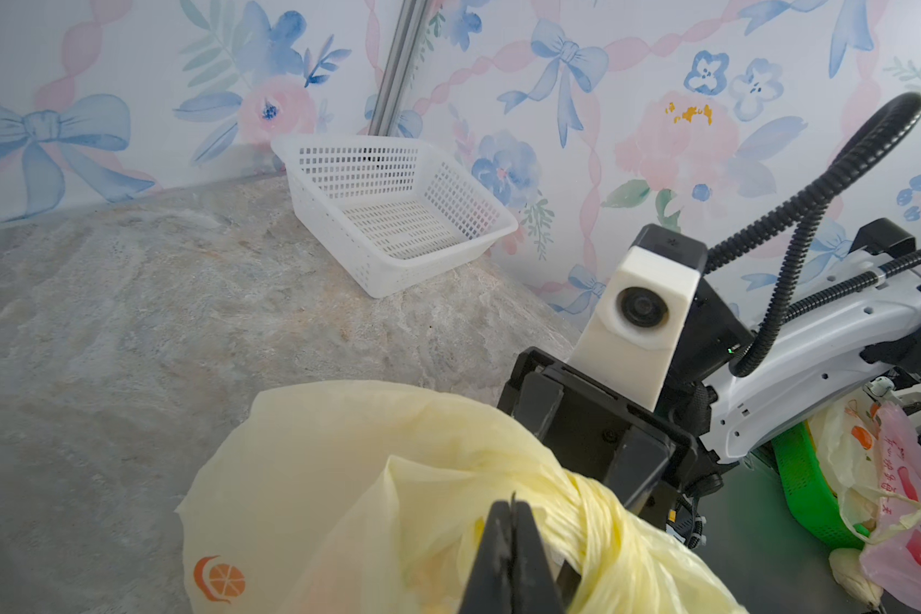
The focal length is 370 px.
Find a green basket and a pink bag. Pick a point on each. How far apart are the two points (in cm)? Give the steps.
Green basket: pixel (800, 486), depth: about 69.5 cm
Pink bag: pixel (913, 517), depth: about 54.4 cm
Offset in the image plane: about 5.4 cm
Depth offset = 69.5 - 54.4 = 15.1 cm
Distance = sqrt(offset in the image plane^2 + depth offset^2) = sqrt(5.4^2 + 15.1^2) = 16.0 cm
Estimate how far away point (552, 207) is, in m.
0.751
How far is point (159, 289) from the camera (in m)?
0.394
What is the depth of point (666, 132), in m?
0.629
